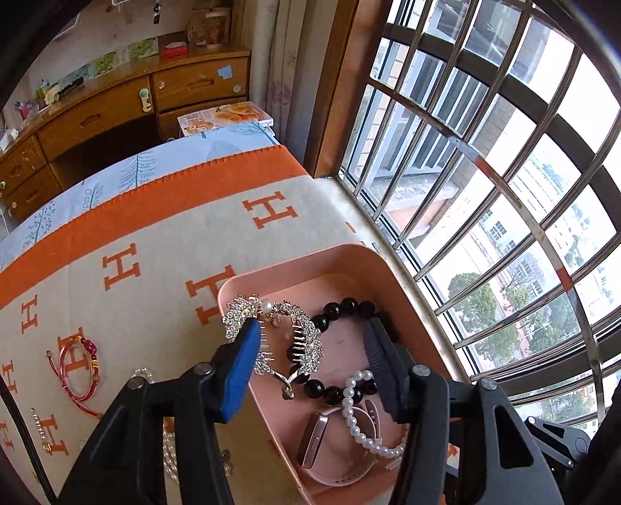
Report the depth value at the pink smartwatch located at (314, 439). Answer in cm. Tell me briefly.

The range from the camera to the pink smartwatch located at (314, 439) is 12.6 cm.

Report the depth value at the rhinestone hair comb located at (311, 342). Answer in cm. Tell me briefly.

The range from the camera to the rhinestone hair comb located at (311, 342) is 16.4 cm.

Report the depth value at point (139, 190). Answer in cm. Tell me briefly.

The range from the camera to point (139, 190) is 24.0 cm.

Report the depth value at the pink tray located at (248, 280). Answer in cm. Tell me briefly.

The range from the camera to the pink tray located at (248, 280) is 16.4 cm.

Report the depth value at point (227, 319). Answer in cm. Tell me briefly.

The range from the camera to point (227, 319) is 13.9 cm.

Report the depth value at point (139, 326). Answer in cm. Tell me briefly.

The range from the camera to point (139, 326) is 16.5 cm.

